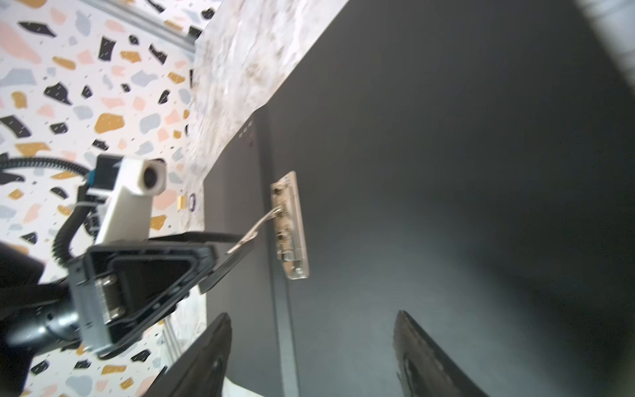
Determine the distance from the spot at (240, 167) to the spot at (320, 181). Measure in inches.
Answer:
I'd say 6.3 inches.
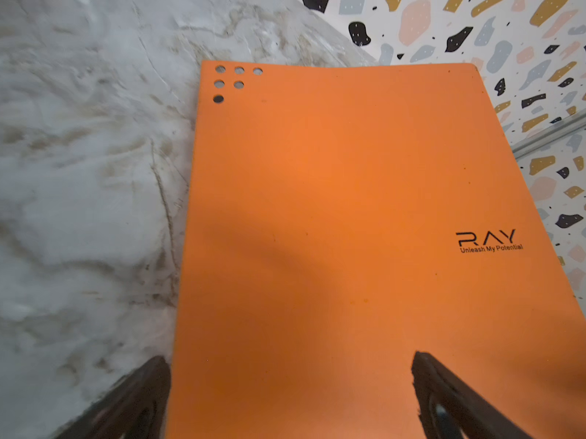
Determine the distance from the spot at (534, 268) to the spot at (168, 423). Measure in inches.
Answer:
I'd say 9.3 inches.
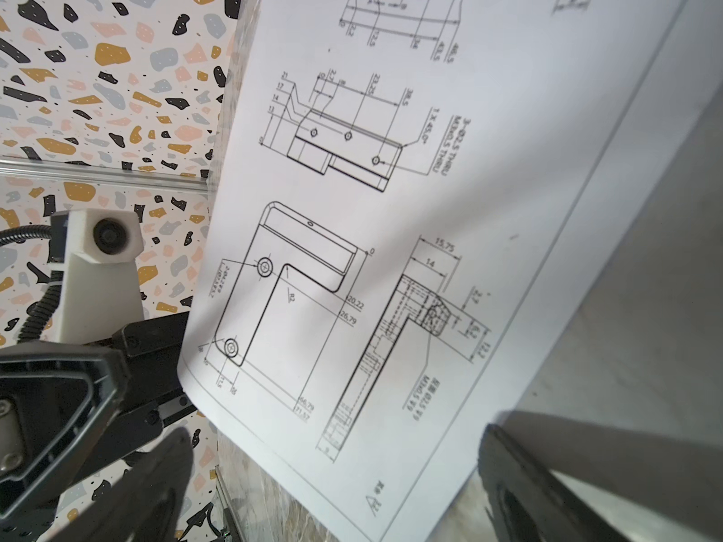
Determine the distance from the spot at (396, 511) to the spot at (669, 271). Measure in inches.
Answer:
I'd say 4.5 inches.
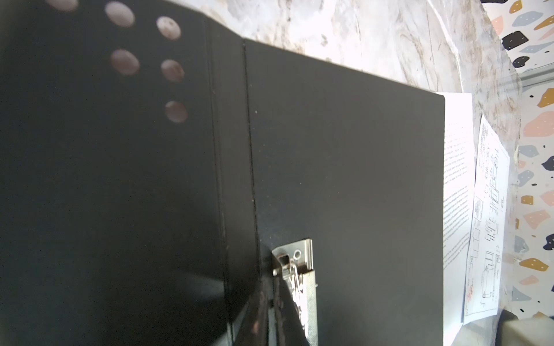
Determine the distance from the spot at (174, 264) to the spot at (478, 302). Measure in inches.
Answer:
I'd say 18.1 inches.
